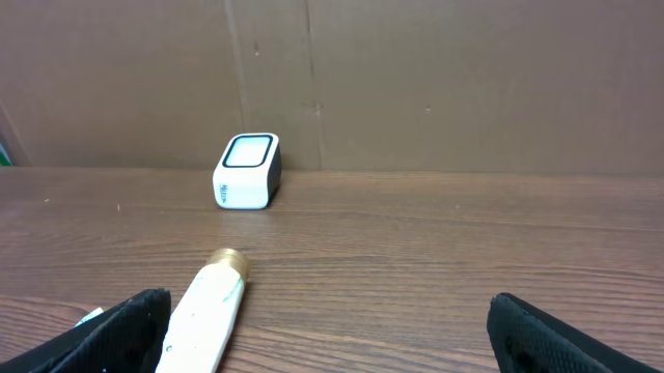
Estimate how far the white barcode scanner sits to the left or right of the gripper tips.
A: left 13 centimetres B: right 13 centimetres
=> A
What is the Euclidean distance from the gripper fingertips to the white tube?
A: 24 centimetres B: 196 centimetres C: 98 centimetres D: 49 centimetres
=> A
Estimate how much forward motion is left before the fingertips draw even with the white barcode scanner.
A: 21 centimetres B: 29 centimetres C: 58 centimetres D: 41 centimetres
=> D
